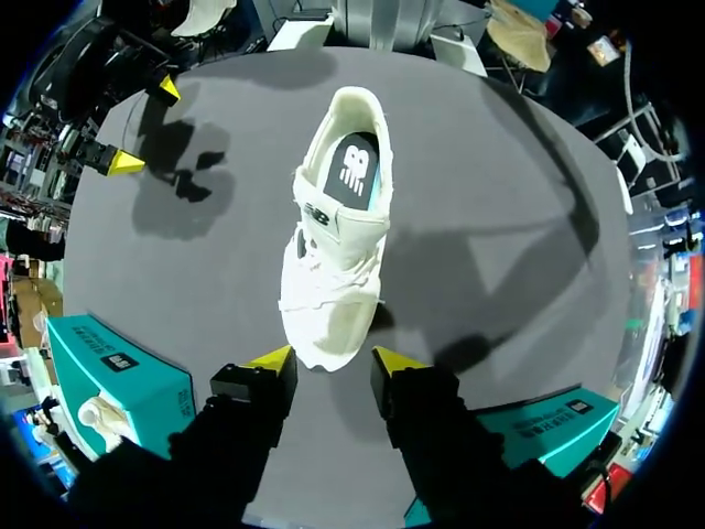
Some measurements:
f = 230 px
the point at (337, 454) distance from viewpoint - 10.2 in
distance the point at (337, 454) to the dark insole at (356, 170) - 15.2 in
sensor-to-dark insole at (356, 170) distance - 9.7 in
the point at (538, 309) camera distance - 10.5 in
the point at (376, 412) z-depth - 10.4 in
est. distance the point at (376, 412) to the point at (201, 323) - 10.6 in
